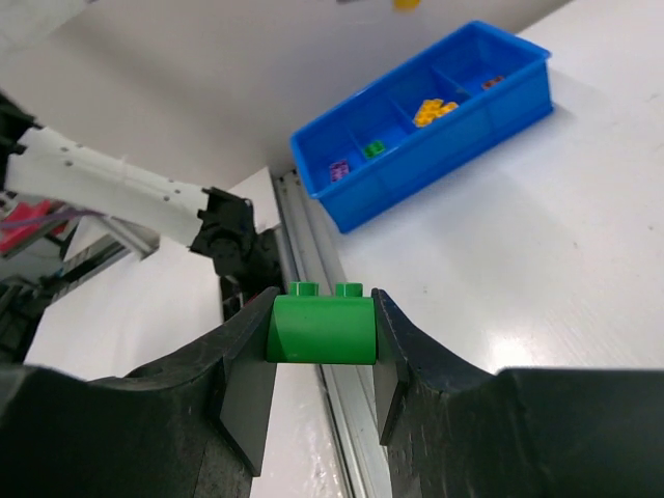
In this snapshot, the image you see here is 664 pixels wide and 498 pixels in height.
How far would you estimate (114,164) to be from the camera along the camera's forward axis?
44.9cm

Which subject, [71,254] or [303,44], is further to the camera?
[71,254]

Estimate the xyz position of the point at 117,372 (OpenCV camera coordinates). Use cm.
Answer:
(-35.1, 19.9, 63.4)

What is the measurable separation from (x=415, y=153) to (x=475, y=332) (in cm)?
24.2

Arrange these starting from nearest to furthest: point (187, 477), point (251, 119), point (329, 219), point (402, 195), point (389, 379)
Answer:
1. point (187, 477)
2. point (389, 379)
3. point (402, 195)
4. point (329, 219)
5. point (251, 119)

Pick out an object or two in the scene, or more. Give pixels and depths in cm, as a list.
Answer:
- green lego (322,328): 11.9 cm
- tray (435,155): 53.5 cm

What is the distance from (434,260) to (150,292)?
0.524 meters

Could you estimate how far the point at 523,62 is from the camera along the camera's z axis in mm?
538

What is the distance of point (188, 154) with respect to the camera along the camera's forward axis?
29.95 inches

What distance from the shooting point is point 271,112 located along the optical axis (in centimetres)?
74.9

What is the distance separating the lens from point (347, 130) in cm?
68.3

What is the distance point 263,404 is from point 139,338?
25.12 inches

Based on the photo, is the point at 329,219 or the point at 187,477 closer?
the point at 187,477

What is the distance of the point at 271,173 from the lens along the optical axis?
814 millimetres

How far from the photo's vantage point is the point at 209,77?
27.06 inches

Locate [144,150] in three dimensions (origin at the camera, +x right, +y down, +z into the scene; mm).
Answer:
(-359, -174, 740)

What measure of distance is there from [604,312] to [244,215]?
1.331 ft

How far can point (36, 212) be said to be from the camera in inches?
49.14
